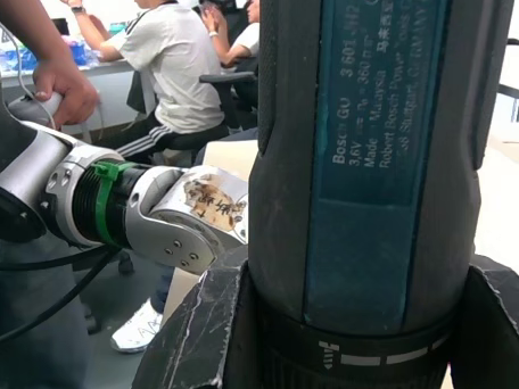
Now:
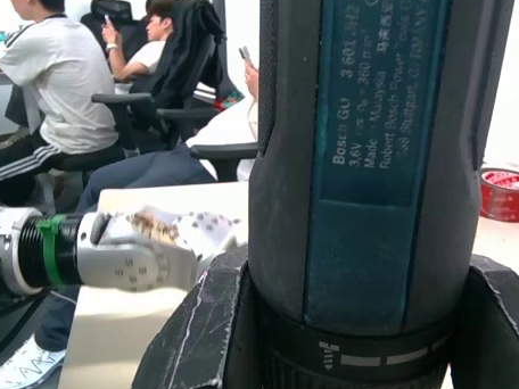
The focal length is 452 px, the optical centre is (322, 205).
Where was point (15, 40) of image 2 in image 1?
[134, 27]
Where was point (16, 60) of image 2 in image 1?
[135, 46]
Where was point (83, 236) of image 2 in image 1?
moved
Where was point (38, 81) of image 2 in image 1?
[153, 65]
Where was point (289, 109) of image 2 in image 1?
on the gripper
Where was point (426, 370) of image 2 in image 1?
on the gripper
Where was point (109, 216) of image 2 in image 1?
moved
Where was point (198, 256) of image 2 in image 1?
hidden
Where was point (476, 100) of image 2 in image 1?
on the gripper
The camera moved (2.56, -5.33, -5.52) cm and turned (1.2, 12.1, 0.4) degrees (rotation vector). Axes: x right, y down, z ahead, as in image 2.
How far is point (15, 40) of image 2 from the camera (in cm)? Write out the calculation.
Match in image 1: (134, 27)
Lens distortion: small
Corrected for the turn = (134, 27) rotated by (-1.2, -12.1, -0.4) degrees = (10, 19)
Shift in y = 19 - 40 = -21 px
Pixels from centre = 19 - 205 = -186 px
Depth = (focal length * move down - pixels from centre * move ahead) / shift = (452 * (-5.33) - (-186) * (-5.52)) / (-21) = (-2409.16 - 1026.72) / (-21) = -3435.88 / (-21) = 163.6 cm
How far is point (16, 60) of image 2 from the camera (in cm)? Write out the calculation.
Match in image 1: (135, 46)
Lens distortion: small
Corrected for the turn = (135, 46) rotated by (-1.2, -12.1, -0.4) degrees = (11, 40)
Shift in y = 40 - 60 = -20 px
Pixels from centre = 40 - 205 = -165 px
Depth = (focal length * move down - pixels from centre * move ahead) / shift = (452 * (-5.33) - (-165) * (-5.52)) / (-20) = (-2409.16 - 910.8) / (-20) = -3319.96 / (-20) = 166.0 cm
